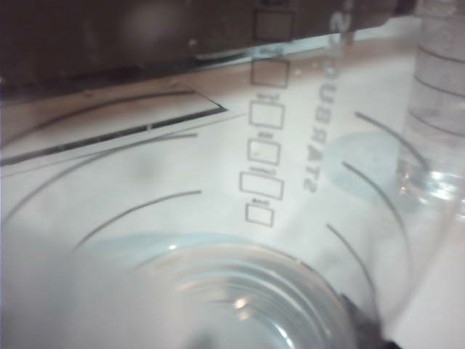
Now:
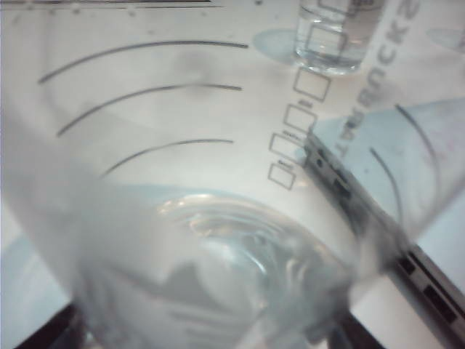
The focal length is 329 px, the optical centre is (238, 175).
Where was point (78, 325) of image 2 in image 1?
on the gripper
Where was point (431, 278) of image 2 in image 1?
out of view
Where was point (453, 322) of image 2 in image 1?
out of view
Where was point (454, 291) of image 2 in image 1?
out of view
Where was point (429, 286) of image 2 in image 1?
out of view
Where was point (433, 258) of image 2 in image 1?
out of view
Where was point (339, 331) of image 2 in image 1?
on the gripper
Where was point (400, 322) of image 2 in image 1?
out of view
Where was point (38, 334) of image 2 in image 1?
on the gripper
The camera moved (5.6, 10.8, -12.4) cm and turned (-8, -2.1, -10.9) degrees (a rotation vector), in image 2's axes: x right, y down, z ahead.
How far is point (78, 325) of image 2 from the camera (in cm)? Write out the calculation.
Same point in image 1: it moves with the camera, so can't triangulate
Depth by eye ≈ 9.0 cm
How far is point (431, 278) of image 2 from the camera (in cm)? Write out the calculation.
Same point in image 1: out of view, so can't triangulate
Depth by eye ≈ 12.5 cm
